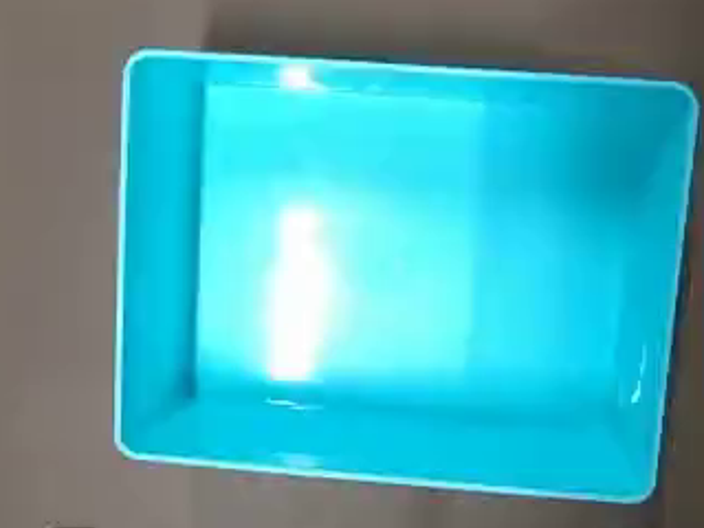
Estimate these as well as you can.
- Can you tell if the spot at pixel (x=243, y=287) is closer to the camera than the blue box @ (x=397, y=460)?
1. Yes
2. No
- 2
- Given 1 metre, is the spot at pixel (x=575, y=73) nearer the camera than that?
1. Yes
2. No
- 1
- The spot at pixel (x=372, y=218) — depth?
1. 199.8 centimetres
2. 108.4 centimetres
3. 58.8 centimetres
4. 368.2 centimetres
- 3
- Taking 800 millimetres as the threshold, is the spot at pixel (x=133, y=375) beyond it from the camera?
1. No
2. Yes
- 1
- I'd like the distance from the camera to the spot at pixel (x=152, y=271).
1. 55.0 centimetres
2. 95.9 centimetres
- 1
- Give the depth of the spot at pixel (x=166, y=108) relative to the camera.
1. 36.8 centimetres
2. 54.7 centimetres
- 2
